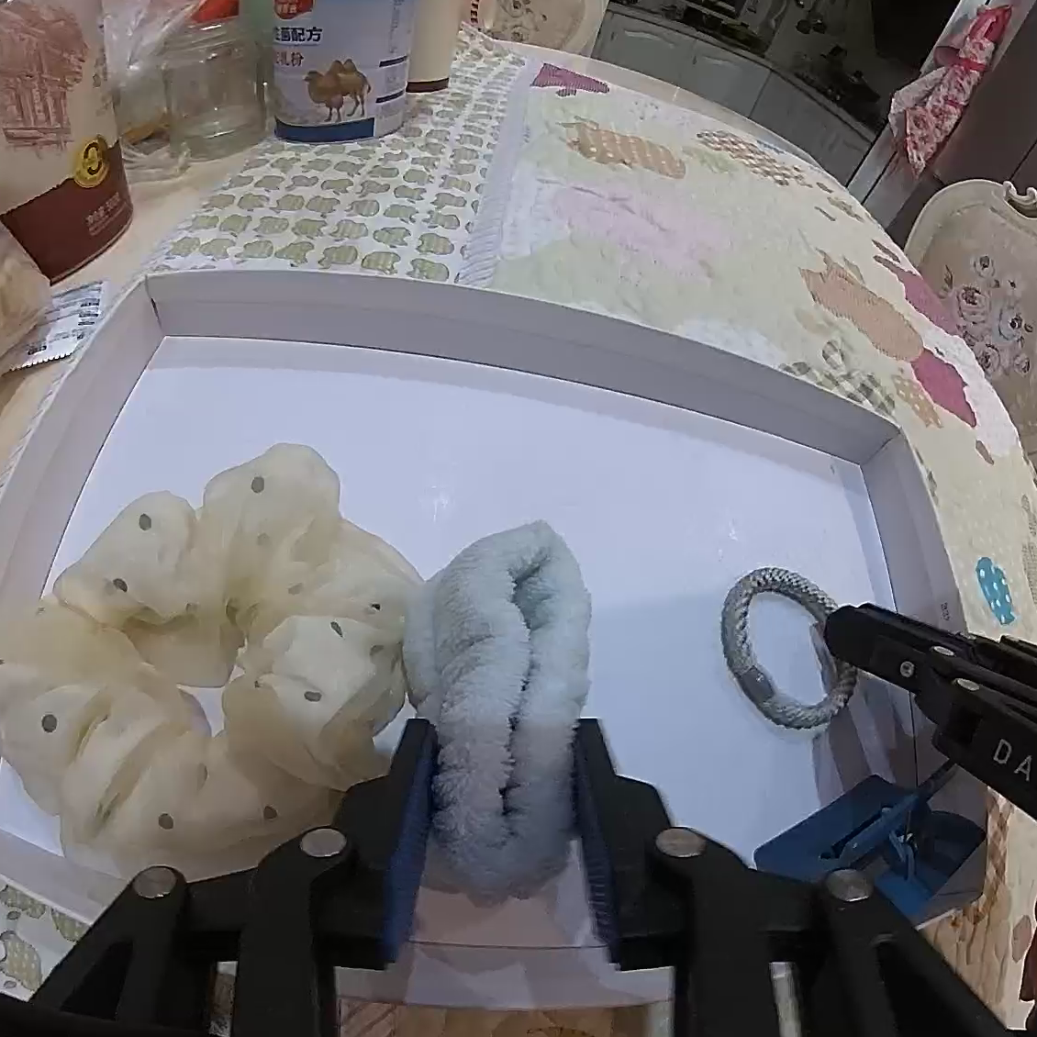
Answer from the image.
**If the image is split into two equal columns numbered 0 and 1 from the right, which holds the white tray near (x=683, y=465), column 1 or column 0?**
Column 0

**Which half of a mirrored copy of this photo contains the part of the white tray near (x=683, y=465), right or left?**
Left

